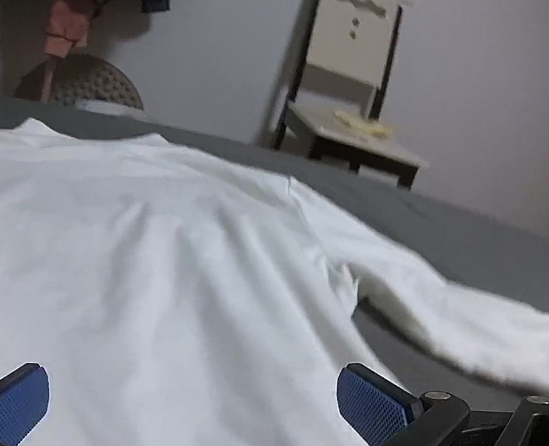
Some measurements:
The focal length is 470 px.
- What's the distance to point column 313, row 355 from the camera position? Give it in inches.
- 10.4 inches
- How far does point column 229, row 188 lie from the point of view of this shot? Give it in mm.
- 447 millimeters
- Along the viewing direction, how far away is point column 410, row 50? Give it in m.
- 1.675 meters
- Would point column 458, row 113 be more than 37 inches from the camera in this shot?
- yes
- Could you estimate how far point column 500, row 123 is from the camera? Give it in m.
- 1.864 meters
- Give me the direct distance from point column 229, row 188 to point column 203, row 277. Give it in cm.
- 16.5 centimeters
